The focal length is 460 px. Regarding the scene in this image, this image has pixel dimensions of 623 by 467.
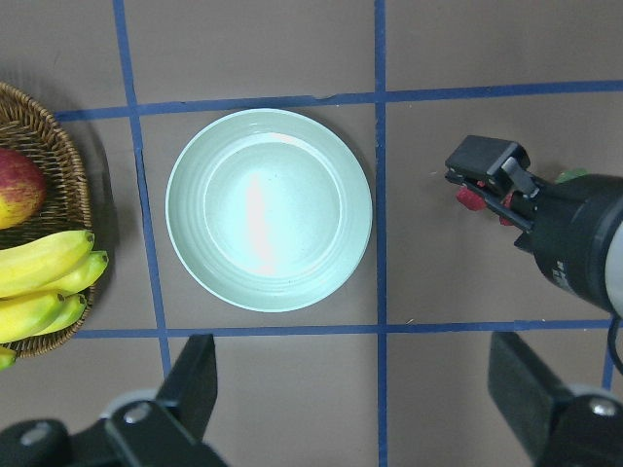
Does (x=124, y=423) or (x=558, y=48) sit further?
(x=558, y=48)

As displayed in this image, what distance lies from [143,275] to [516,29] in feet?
1.428

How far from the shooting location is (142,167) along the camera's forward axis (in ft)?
1.490

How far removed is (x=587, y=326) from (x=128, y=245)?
0.485m

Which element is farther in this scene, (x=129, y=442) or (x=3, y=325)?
(x=3, y=325)

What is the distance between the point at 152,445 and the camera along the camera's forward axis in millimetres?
87

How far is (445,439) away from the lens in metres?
0.513

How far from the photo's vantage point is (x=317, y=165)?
1.433ft

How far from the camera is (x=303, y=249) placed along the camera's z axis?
45.8 cm

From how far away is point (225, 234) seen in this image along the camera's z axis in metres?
0.457

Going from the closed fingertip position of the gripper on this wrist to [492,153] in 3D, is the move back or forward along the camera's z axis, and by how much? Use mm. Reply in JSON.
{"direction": "forward", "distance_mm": 144}

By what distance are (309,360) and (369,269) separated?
0.405 ft

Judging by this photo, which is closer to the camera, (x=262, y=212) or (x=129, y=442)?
(x=129, y=442)

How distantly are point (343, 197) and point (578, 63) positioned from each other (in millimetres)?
245

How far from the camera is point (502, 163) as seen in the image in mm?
292

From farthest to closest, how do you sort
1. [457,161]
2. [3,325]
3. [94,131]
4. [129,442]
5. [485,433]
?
[485,433]
[94,131]
[3,325]
[457,161]
[129,442]

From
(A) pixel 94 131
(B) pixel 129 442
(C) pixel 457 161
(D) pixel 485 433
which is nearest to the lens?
(B) pixel 129 442

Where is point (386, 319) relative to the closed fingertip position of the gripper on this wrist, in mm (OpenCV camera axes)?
(60, 54, 322)

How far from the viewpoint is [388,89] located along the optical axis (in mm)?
425

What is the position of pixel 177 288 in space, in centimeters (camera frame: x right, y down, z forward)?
(-15.0, 6.0, 48.4)

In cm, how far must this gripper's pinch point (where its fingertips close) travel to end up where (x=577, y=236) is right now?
16.4

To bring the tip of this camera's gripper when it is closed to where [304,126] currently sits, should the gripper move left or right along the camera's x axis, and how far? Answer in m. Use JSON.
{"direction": "left", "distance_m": 0.025}

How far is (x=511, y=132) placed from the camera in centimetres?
42.9

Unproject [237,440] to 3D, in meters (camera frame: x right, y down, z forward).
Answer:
(-0.095, 0.241, 0.527)

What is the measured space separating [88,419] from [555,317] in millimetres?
535

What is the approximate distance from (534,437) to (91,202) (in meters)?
0.462

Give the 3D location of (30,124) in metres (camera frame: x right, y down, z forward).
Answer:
(-0.276, -0.104, 0.433)
